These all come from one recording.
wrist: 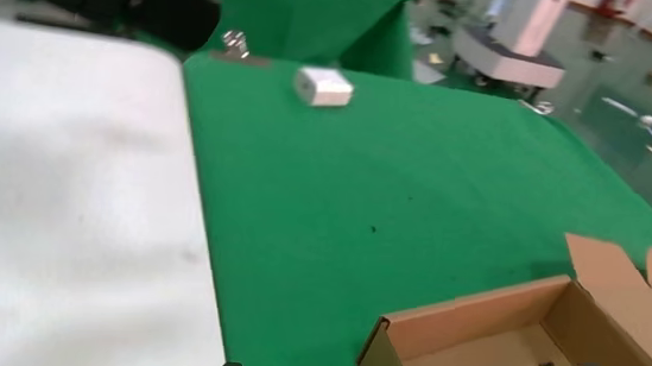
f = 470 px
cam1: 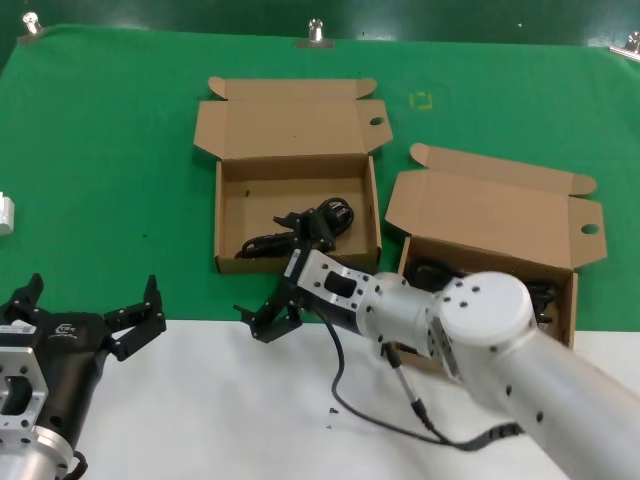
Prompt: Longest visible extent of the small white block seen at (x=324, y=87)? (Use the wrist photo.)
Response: It measures roughly 2.8 in.

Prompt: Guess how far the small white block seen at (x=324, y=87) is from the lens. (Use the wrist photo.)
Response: Approximately 21.3 in.

